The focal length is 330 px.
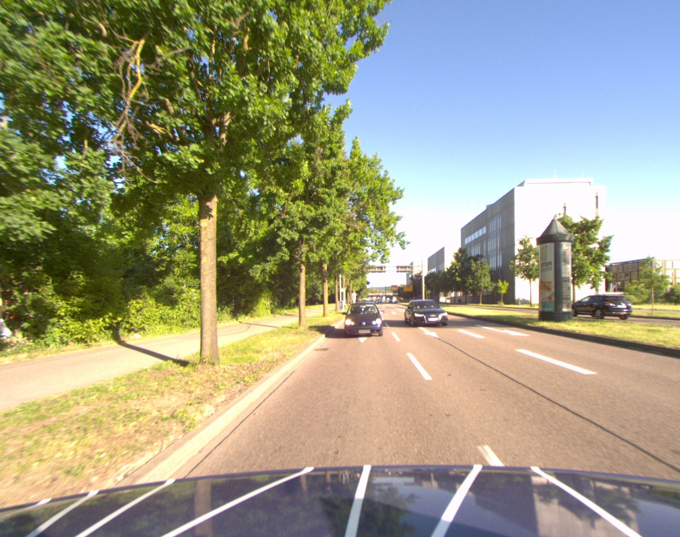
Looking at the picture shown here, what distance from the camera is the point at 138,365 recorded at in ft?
26.9

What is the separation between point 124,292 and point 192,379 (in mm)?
7796

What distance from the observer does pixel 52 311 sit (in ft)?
29.1

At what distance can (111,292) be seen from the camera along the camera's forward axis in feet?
32.8

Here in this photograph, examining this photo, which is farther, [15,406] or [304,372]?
[304,372]

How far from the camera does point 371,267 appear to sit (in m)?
45.2

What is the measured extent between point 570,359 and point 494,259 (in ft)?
241

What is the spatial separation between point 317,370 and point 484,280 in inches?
2458

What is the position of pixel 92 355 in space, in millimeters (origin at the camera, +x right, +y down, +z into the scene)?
(-6747, 2442, 9464)

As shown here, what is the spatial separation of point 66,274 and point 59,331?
1.59m

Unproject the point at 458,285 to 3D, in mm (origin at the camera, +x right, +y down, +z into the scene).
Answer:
(27078, 3830, 71930)

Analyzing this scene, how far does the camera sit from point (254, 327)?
62.4 ft

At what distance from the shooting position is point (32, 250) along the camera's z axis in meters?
4.95

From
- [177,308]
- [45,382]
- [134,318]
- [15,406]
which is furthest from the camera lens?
[177,308]

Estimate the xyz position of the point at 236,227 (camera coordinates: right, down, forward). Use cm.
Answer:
(-293, -114, 997)

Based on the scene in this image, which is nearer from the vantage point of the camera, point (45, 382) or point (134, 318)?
point (45, 382)

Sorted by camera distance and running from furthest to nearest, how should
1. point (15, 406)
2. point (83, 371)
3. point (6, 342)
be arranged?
point (6, 342) > point (83, 371) > point (15, 406)

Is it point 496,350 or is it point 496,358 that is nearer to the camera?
point 496,358

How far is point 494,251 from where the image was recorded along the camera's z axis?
7448 centimetres

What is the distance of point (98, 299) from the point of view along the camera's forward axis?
10.1m

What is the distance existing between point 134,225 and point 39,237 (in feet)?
10.8

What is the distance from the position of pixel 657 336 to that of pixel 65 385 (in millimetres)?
15524

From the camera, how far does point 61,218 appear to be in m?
5.53
